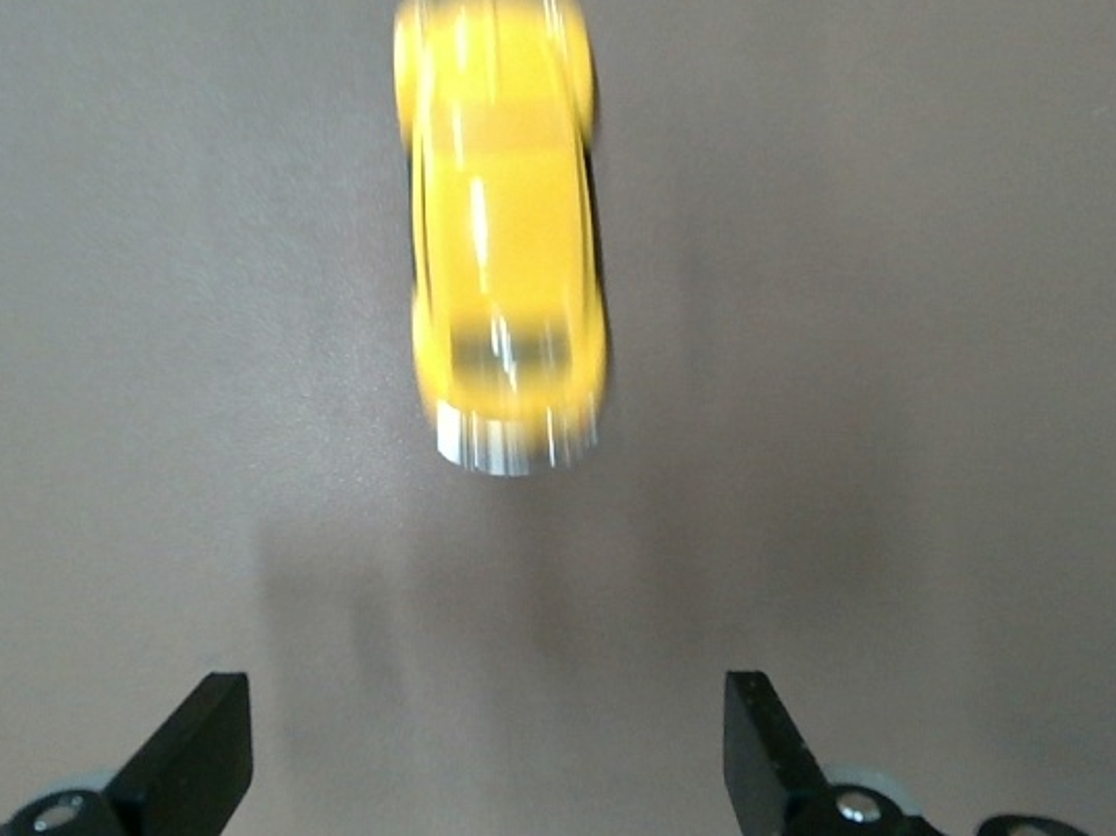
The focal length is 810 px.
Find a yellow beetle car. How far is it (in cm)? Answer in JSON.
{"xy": [494, 61], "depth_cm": 17.7}
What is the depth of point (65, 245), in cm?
20.2
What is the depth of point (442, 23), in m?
0.185
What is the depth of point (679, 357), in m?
0.209
